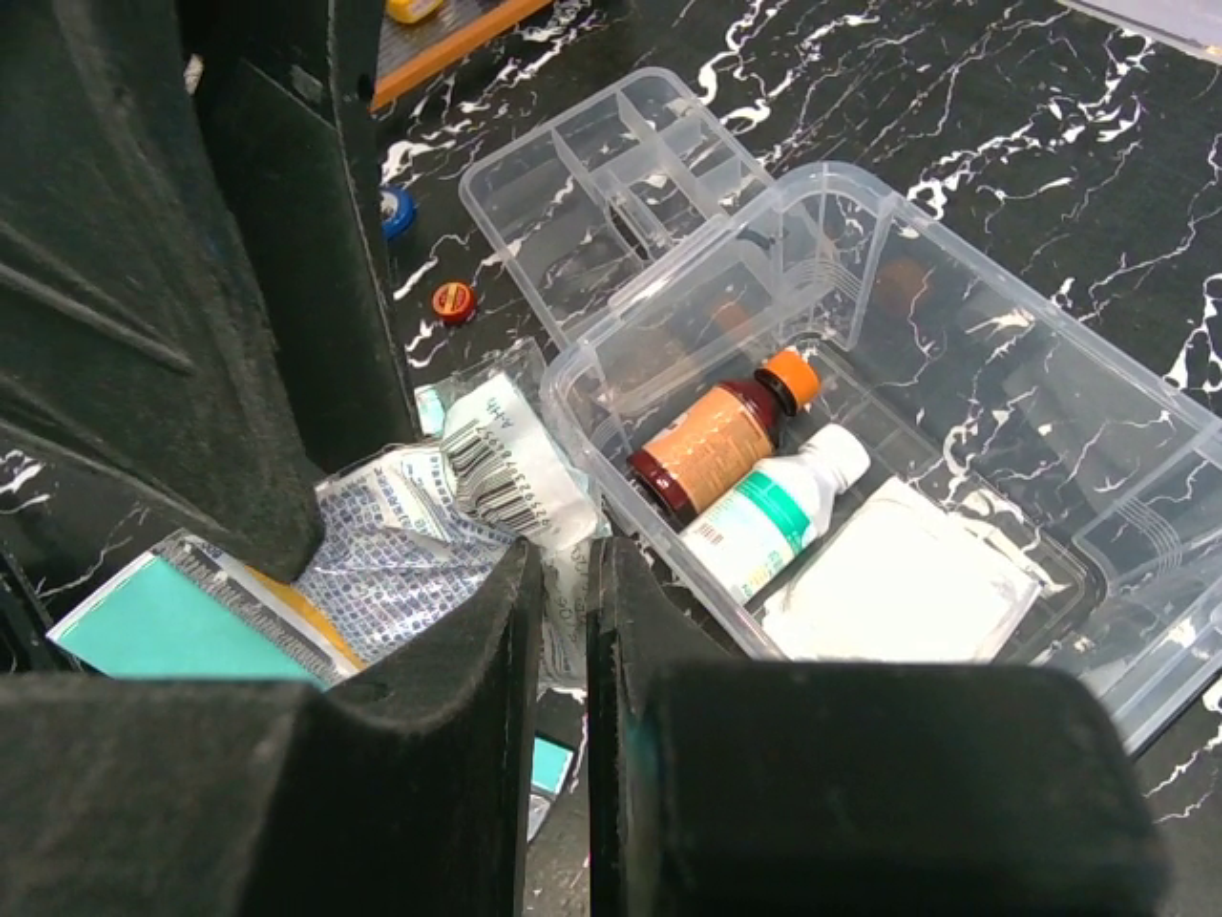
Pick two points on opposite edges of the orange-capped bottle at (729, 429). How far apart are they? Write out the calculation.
Actual size ≈ 3.9 cm
Opposite edges: (703, 398), (756, 461)
Apparent size = √((756 − 703)² + (461 − 398)²) = 82 px
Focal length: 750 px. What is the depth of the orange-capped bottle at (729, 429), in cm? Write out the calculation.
Depth = focal length × actual size / apparent size = 750 × 3.9 / 82 = 35.7 cm
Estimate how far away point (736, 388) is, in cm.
36.2
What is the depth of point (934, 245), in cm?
28.5
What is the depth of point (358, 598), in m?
0.144
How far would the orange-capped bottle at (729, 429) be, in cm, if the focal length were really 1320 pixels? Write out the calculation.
Depth = focal length × actual size / apparent size = 1320 × 3.9 / 82 = 62.8 cm
